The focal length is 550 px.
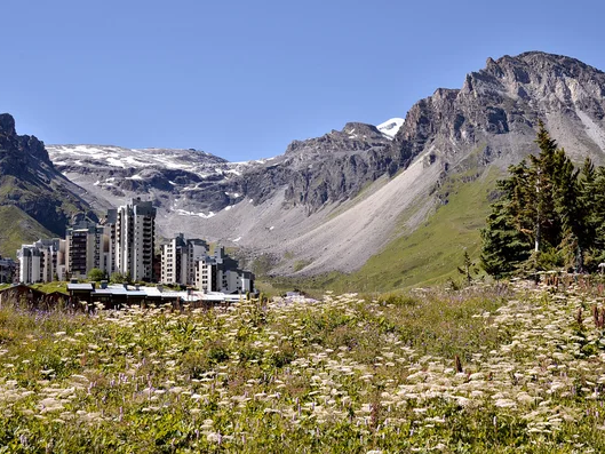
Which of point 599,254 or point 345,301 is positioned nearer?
point 345,301

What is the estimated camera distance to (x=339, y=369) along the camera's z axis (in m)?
10.6

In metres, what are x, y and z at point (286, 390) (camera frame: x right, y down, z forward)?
(-0.29, 3.01, 10.06)

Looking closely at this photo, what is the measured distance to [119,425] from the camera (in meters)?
7.84

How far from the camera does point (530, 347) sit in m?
11.8

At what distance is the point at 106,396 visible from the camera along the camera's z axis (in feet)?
32.0

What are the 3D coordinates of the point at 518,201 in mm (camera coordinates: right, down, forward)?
(15205, -1766, 38644)

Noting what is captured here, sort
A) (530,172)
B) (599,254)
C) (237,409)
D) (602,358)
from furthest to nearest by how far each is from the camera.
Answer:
(599,254), (530,172), (602,358), (237,409)

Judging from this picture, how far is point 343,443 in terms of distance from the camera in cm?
750

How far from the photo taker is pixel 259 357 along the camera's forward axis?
12.5 meters

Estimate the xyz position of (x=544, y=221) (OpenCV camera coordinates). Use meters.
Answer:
(17.46, -0.41, 39.57)

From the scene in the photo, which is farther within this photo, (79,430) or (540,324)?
(540,324)

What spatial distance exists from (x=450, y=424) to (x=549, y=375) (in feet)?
10.4

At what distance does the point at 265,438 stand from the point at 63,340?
744cm

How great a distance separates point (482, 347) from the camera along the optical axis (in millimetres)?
13047

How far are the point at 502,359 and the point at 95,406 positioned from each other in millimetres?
7990

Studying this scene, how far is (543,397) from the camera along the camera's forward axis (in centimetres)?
952

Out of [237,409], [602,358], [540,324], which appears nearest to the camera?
[237,409]

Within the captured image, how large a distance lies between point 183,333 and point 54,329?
378cm

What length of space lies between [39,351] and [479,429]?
9.69 metres

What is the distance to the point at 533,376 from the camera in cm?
1055

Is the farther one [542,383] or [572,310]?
[572,310]

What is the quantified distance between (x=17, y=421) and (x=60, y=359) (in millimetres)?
4688
